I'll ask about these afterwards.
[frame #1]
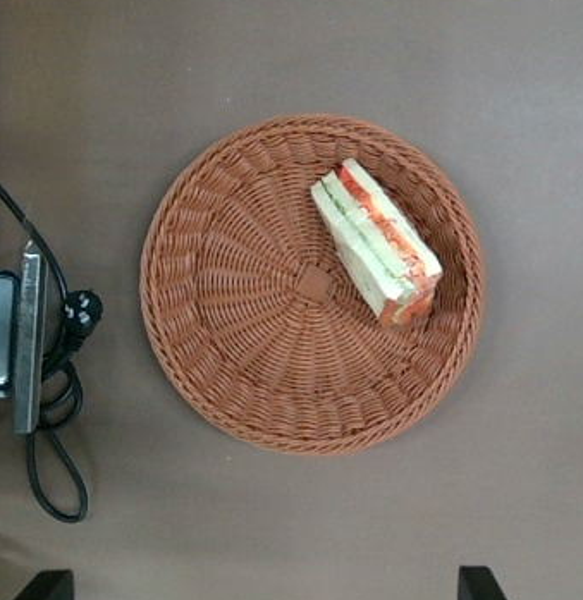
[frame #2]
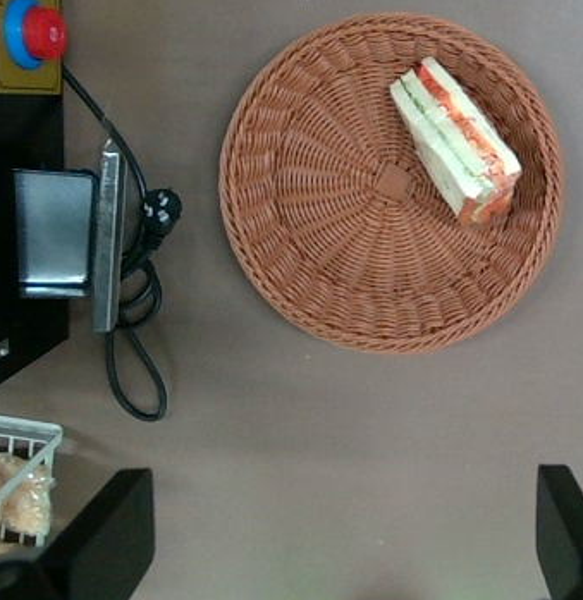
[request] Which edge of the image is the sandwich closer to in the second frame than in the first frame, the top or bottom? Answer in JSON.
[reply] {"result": "top"}
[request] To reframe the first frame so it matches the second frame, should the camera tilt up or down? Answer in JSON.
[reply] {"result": "down"}
